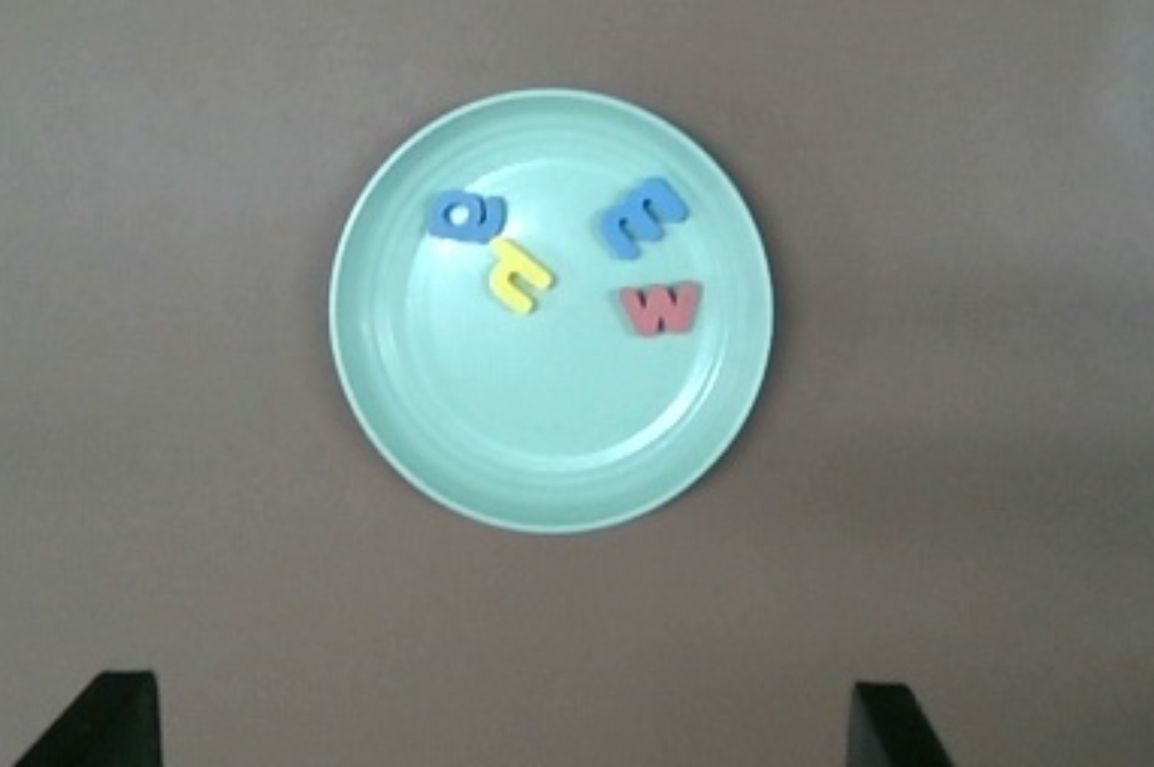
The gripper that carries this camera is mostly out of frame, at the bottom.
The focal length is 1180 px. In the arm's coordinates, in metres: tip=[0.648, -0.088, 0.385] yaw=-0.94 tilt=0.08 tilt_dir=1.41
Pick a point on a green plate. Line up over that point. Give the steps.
Green plate: pixel (554, 418)
Where the gripper would land: (604, 401)
Offset right in the picture ≈ -0.024 m
Offset up in the picture ≈ -0.007 m
Picture right, in the arm's axes = (cos(yaw), sin(yaw)) = (cos(-0.94), sin(-0.94)) = (0.590, -0.808)
Picture up, in the arm's axes = (-sin(yaw), cos(yaw)) = (0.808, 0.590)
Move = offset right × picture right + offset up × picture up = -0.024 × (0.590, -0.808) + (-0.007) × (0.808, 0.590) = (-0.020, 0.015) m
New position = tip + move = (0.648, -0.088) + (-0.020, 0.015) = (0.628, -0.073) m
Distance to move = √((-0.020)² + 0.015²) = 0.025 m
Lined up before moving (within 0.02 m)? 0.025 ≥ 0.02, so no
